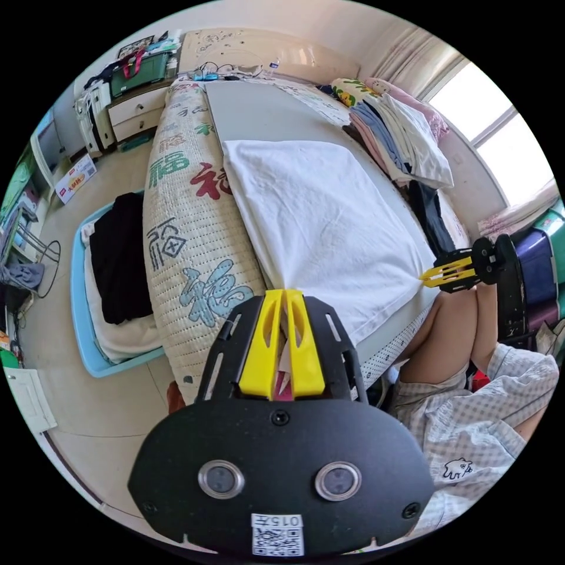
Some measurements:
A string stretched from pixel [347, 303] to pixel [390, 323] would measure 12.1 cm.
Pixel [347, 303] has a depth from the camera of 24.3 cm.
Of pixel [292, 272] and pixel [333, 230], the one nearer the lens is pixel [292, 272].
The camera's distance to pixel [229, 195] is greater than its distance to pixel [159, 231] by 4.4 cm.
